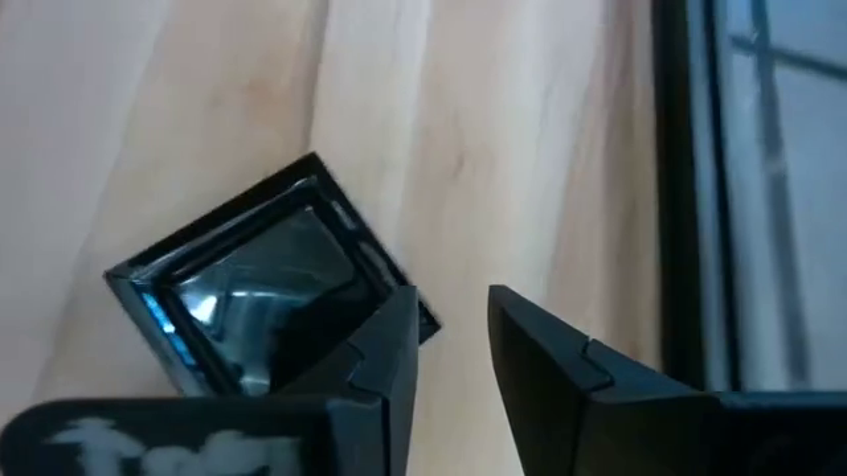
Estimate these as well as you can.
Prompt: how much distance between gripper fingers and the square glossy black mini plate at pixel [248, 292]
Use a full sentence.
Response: The distance from the fingertips to the square glossy black mini plate is 60 mm.

